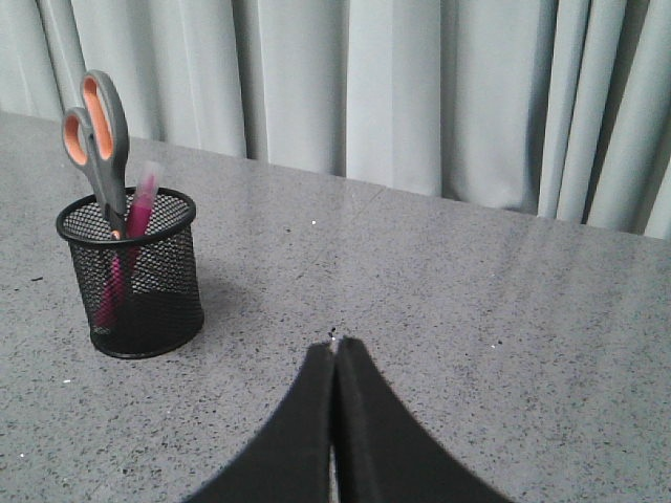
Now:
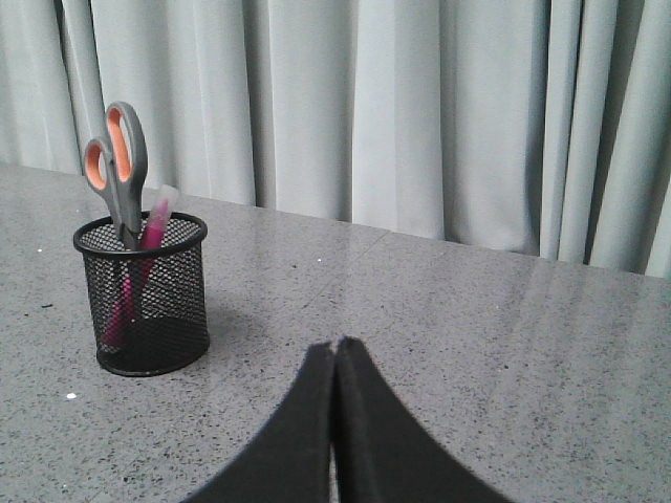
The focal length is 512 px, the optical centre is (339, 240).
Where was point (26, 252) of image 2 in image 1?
[12, 215]
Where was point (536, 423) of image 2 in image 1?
[528, 405]
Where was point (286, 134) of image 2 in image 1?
[277, 83]
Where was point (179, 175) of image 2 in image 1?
[166, 124]
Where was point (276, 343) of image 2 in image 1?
[270, 319]
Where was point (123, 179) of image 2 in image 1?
[104, 157]
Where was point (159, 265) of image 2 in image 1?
[147, 252]
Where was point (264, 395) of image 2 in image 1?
[260, 377]
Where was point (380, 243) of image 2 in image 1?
[375, 202]
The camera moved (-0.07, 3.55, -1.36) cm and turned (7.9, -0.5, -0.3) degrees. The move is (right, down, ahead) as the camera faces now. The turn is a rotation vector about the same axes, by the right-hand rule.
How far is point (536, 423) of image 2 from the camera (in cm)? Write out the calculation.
In image 1: (528, 405)
Lens distortion: small
Without the rotation = (528, 405) rotated by (-7.9, 0.5, 0.3) degrees = (543, 489)
Parallax in y = 489 - 423 = 66 px
Pixels from centre = 489 - 240 = 249 px
Depth = (focal length * move down - pixels from centre * move ahead) / parallax = (512 * 3.55 - 249 * (-1.36)) / 66 = (1817.6 - (-338.64)) / 66 = 2156.24 / 66 = 32.7 cm
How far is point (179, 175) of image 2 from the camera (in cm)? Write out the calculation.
In image 1: (166, 124)
Lens distortion: small
Without the rotation = (166, 124) rotated by (-7.9, 0.5, 0.3) degrees = (175, 196)
Parallax in y = 196 - 175 = 21 px
Pixels from centre = 196 - 240 = -44 px
Depth = (focal length * move down - pixels from centre * move ahead) / parallax = (512 * 3.55 - (-44) * (-1.36)) / 21 = (1817.6 - 59.84) / 21 = 1757.76 / 21 = 83.7 cm
